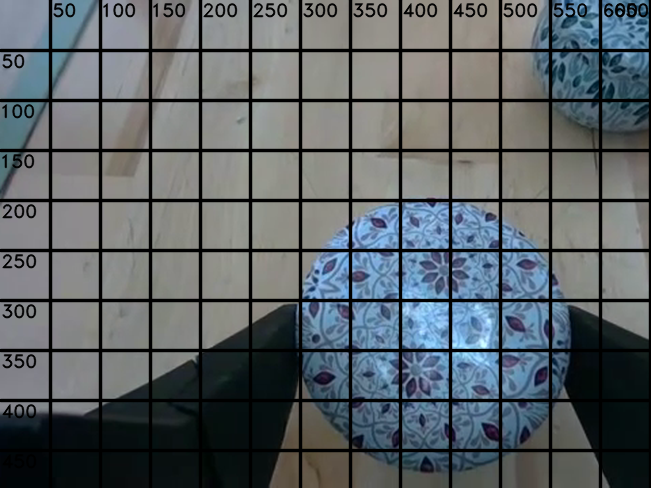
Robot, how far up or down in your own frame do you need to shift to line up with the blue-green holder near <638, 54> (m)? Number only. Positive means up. +0.065
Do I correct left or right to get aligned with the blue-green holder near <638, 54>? right
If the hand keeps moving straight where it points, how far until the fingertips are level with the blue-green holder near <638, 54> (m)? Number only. 0.042
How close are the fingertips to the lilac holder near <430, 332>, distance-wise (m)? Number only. 0.015
